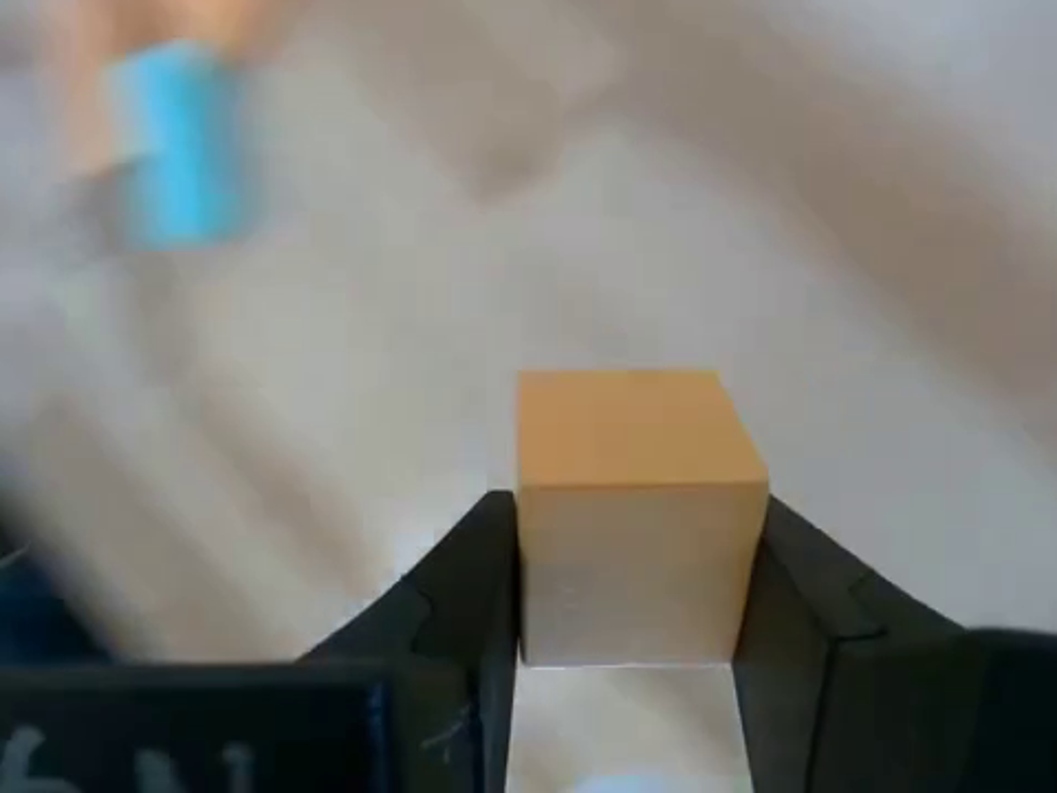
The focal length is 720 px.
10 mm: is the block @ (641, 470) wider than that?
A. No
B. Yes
B
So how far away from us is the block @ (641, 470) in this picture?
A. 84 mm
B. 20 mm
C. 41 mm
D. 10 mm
A
